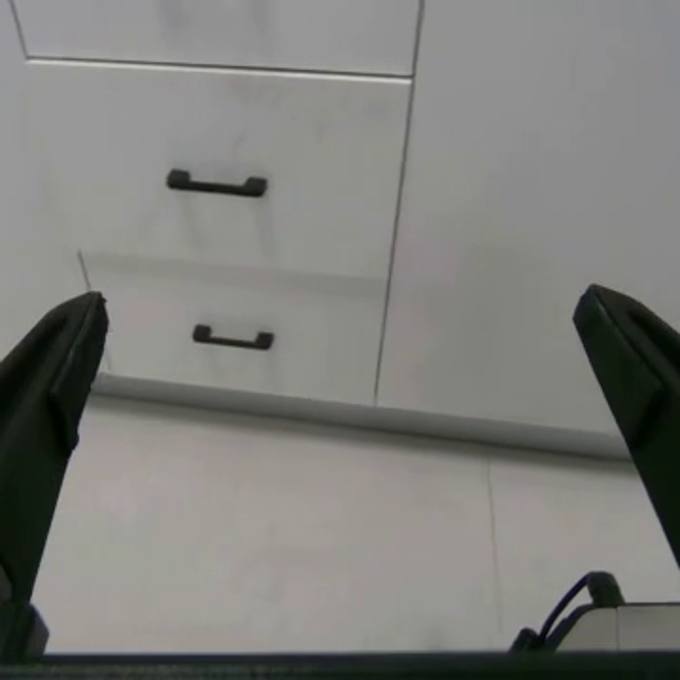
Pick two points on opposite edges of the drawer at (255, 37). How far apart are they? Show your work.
Real size ≈ 36.0 cm
Edge pixels: (23, 37), (414, 37)
Size in pixels = 414 - 23 = 391 px
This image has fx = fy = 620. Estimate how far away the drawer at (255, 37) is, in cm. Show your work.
Depth = focal length * real size / size in pixels = 620 * 36.0 / 391 = 57.1 cm
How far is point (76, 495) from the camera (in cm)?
81.8
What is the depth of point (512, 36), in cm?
50.8
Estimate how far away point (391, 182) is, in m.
0.60
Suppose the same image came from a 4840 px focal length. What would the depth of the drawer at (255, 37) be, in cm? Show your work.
Depth = focal length * real size / size in pixels = 4840 * 36.0 / 391 = 445.6 cm
